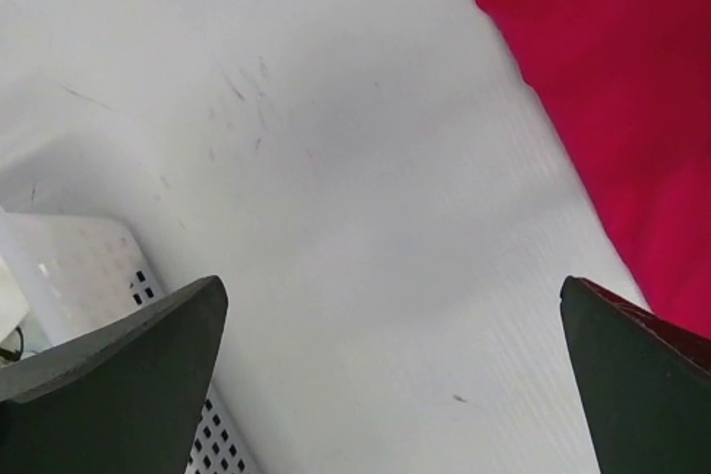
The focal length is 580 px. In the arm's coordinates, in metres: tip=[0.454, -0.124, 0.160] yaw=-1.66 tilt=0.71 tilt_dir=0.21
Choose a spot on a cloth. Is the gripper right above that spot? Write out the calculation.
Cloth: at (672, 2)
Where the gripper would land: (467, 197)
Gap right in the image ≈ 0.086 m
Gap up in the image ≈ 0.089 m
Image right, in the arm's axes = (cos(yaw), sin(yaw)) = (cos(-1.66), sin(-1.66)) = (-0.089, -0.996)
Image up, in the arm's axes = (-sin(yaw), cos(yaw)) = (0.996, -0.089)
Move = gap right × image right + gap up × image up = 0.086 × (-0.089, -0.996) + 0.089 × (0.996, -0.089) = (0.081, -0.094) m
Goal = tip + move = (0.454, -0.124) + (0.081, -0.094) = (0.535, -0.218) m
Length of the move = √(0.081² + (-0.094)²) = 0.124 m
Lined up (within 0.02 m)? 0.124 ≥ 0.02, so no
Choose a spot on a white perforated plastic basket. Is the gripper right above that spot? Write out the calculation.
White perforated plastic basket: at (82, 274)
Where the gripper would land: (467, 197)
Gap right in the image ≈ -0.179 m
Gap up in the image ≈ -0.034 m
Image right, in the arm's axes = (cos(yaw), sin(yaw)) = (cos(-1.66), sin(-1.66)) = (-0.089, -0.996)
Image up, in the arm's axes = (-sin(yaw), cos(yaw)) = (0.996, -0.089)
Move = gap right × image right + gap up × image up = -0.179 × (-0.089, -0.996) + (-0.034) × (0.996, -0.089) = (-0.018, 0.181) m
Goal = tip + move = (0.454, -0.124) + (-0.018, 0.181) = (0.436, 0.057) m
Length of the move = √((-0.018)² + 0.181²) = 0.182 m
Lined up (within 0.02 m)? 0.182 ≥ 0.02, so no
